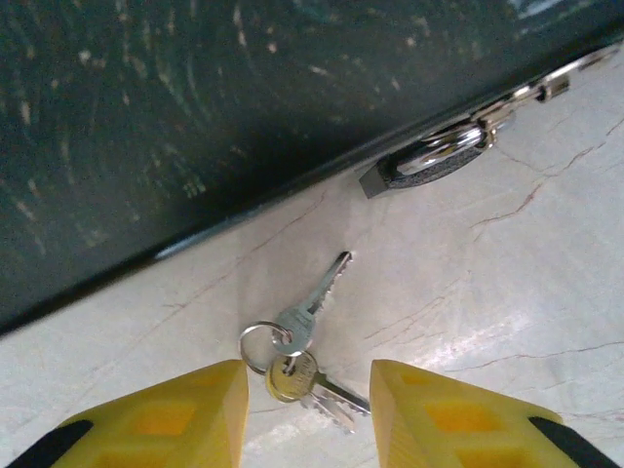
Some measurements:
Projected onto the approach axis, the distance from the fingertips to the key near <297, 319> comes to 3.7 centimetres.
